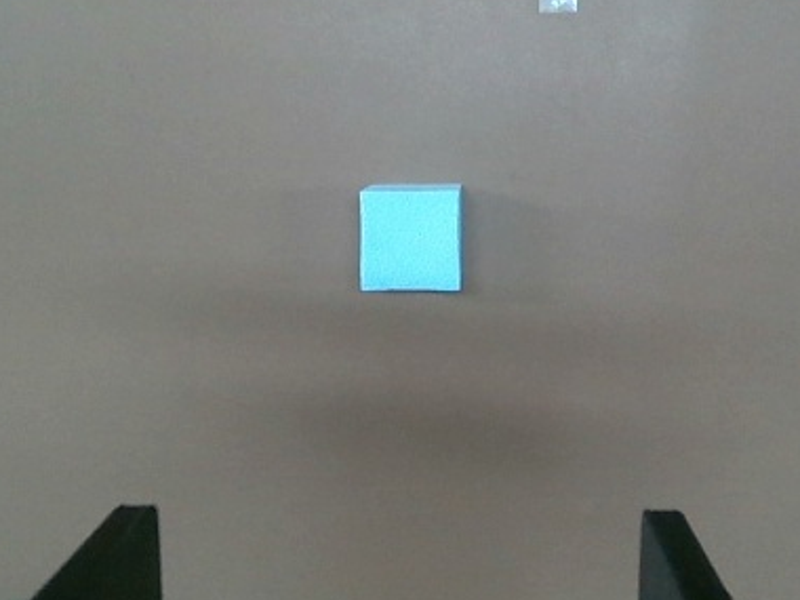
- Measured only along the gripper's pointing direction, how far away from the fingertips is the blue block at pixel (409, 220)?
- About 0.326 metres
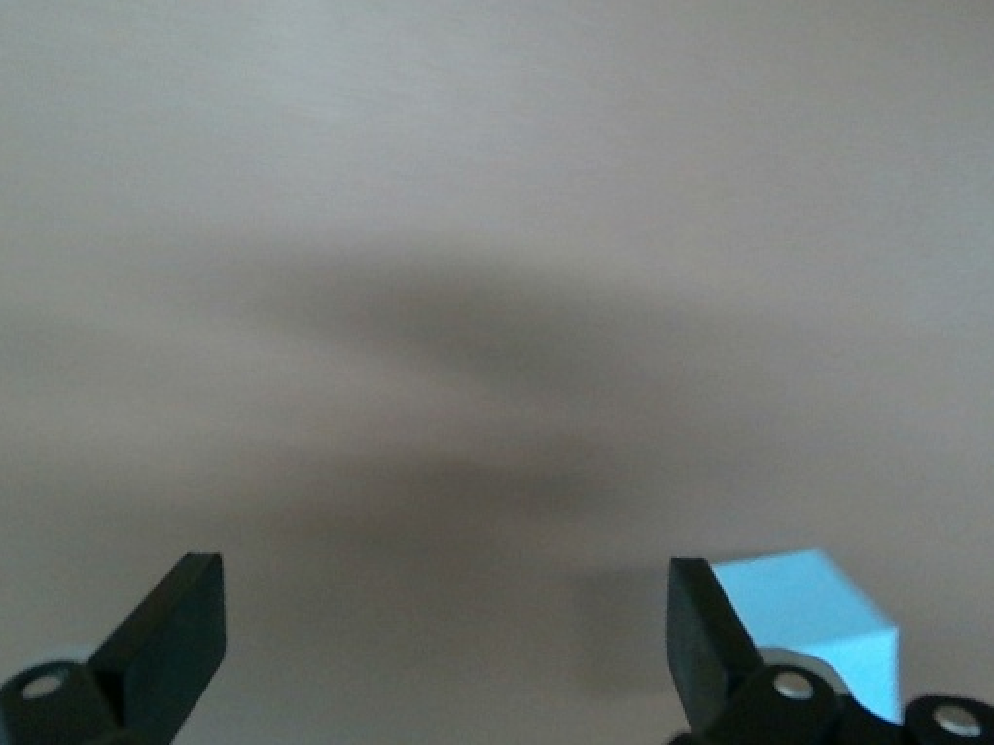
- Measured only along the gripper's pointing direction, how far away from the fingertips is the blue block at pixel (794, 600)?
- About 0.134 metres
